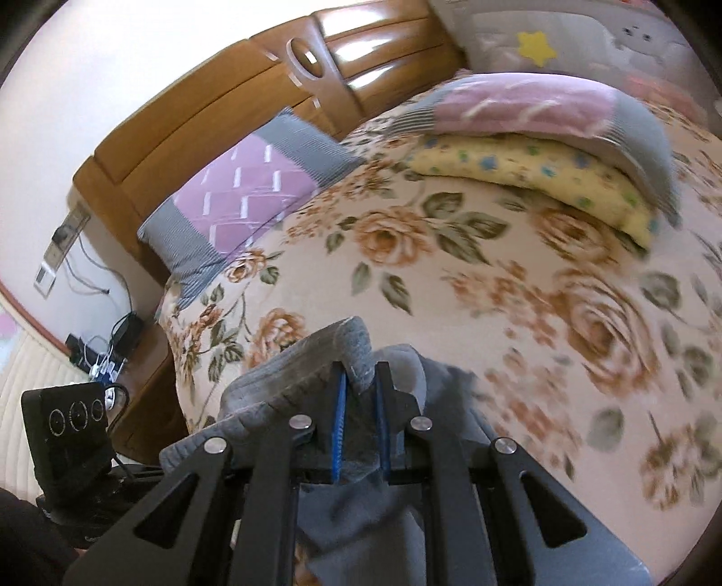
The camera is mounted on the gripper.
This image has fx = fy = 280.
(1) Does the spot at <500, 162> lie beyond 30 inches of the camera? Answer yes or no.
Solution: no
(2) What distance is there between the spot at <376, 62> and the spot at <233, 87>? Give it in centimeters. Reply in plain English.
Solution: The spot at <233, 87> lies at a distance from the spot at <376, 62> of about 59.5 centimeters.
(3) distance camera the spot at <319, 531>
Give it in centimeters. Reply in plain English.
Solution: The spot at <319, 531> appears at a camera distance of 19.8 centimeters.
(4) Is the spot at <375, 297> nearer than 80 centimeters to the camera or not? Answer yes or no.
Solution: yes
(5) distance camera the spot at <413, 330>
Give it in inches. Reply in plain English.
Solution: The camera sees the spot at <413, 330> at a depth of 13.4 inches.
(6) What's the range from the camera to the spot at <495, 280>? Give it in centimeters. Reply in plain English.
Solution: The spot at <495, 280> lies at roughly 33.1 centimeters from the camera.
